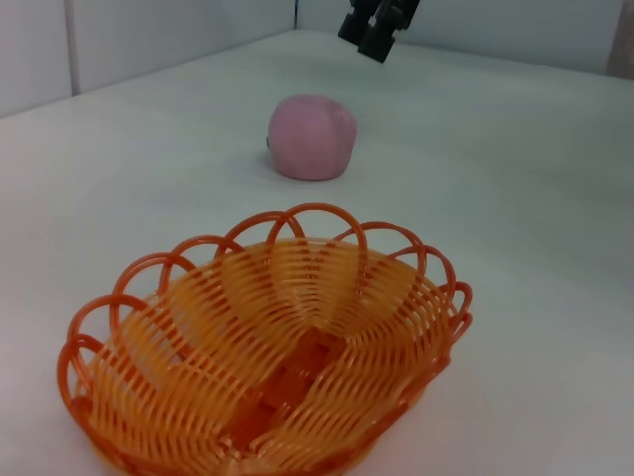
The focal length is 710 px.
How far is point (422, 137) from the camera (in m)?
0.537
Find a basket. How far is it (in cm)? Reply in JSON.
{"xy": [268, 362], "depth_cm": 27.4}
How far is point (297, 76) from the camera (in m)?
0.669
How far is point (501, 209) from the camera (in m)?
0.427
